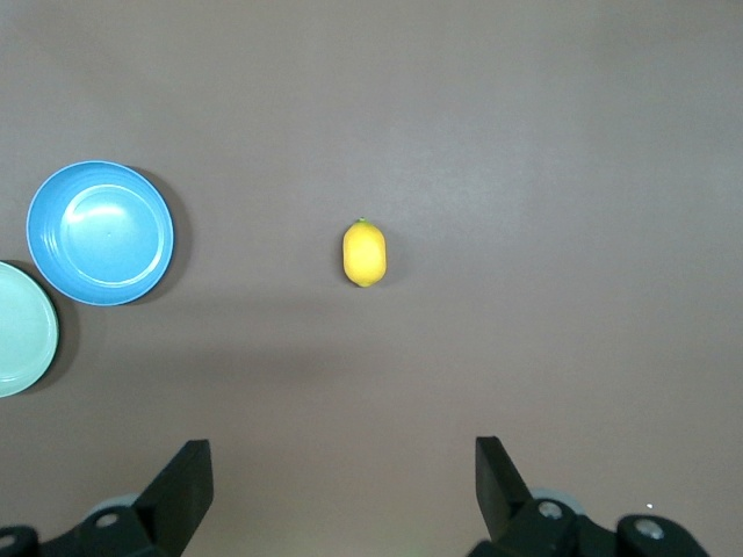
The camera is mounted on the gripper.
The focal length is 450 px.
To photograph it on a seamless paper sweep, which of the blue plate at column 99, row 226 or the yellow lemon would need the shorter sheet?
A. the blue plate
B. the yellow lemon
B.
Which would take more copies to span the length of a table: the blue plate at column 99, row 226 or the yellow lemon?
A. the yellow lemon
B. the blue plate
A.
